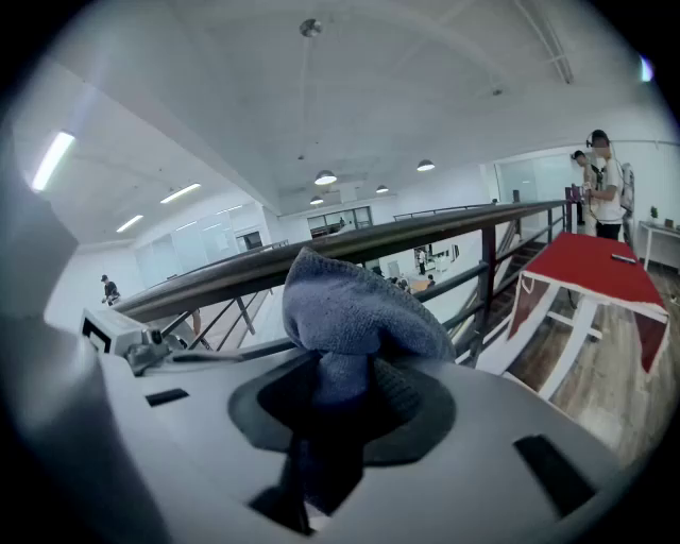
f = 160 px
Checking: how far is the spot at x=278, y=291 from my camera right now?
A) 5.7 m B) 3.2 m C) 17.9 m D) 10.1 m
B
Ranking the handrail at x=425, y=237 and the spot at x=423, y=164 by distance from the camera, which comes out farther?
A) the handrail at x=425, y=237 B) the spot at x=423, y=164
B
How far is the spot at x=245, y=174 from me, looking through this camera?
A) 1.4 m B) 7.3 m C) 2.4 m D) 4.2 m
C
Which has the larger depth value, the spot at x=237, y=283 or the spot at x=468, y=227?
A) the spot at x=237, y=283 B) the spot at x=468, y=227
B
Is the camera more than 4 m away from the spot at x=410, y=265?
A) Yes B) No
A
Looking at this photo, what's the depth of the spot at x=371, y=255?
A) 0.8 m B) 0.4 m C) 0.2 m
B
Give an estimate of the distance between the spot at x=410, y=265 and the handrail at x=425, y=237.
A) 18.1 m B) 10.4 m C) 31.5 m D) 6.0 m
B
